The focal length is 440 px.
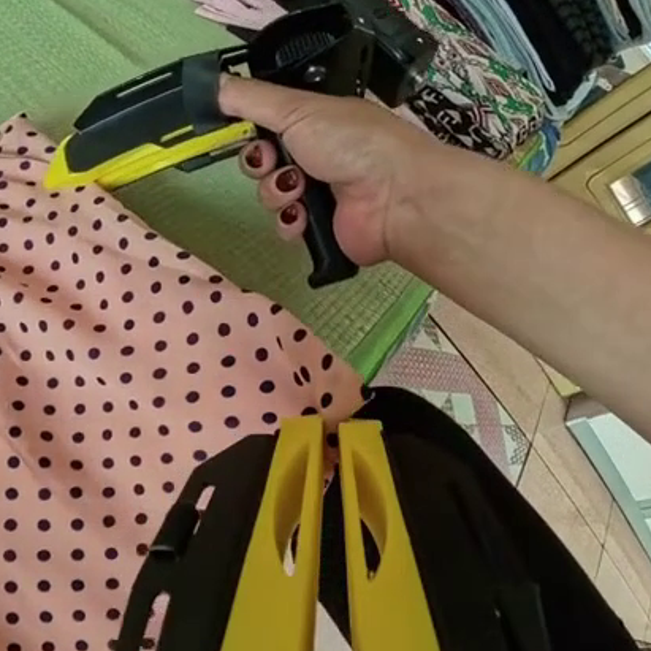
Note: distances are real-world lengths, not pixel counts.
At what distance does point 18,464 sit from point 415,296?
354 mm

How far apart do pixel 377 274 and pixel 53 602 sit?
36.1cm

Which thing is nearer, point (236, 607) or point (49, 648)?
point (236, 607)

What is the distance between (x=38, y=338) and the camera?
23.0 centimetres

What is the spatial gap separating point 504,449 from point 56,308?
61.17 inches

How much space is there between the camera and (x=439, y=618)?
0.062 m

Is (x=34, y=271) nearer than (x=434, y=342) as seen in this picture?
Yes

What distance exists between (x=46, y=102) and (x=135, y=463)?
0.335 m

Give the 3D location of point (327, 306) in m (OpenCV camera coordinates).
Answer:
(0.001, -0.016, 0.375)

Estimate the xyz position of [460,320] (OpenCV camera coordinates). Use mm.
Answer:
(491, -31, 1615)

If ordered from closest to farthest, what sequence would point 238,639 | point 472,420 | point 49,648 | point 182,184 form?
1. point 238,639
2. point 49,648
3. point 182,184
4. point 472,420

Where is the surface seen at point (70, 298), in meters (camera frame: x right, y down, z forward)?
(-0.149, -0.023, 0.243)

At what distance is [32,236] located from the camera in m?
0.249

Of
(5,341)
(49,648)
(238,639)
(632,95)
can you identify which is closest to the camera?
(238,639)

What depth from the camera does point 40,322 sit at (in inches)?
9.11

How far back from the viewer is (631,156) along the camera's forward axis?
3.605 feet

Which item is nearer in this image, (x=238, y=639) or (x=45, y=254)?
(x=238, y=639)

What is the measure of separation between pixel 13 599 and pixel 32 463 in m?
0.074

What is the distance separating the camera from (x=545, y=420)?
169.3 centimetres

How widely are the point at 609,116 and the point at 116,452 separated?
1422mm

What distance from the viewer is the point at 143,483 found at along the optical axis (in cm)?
22.0

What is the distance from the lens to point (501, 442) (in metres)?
1.495

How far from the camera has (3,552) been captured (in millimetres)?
174
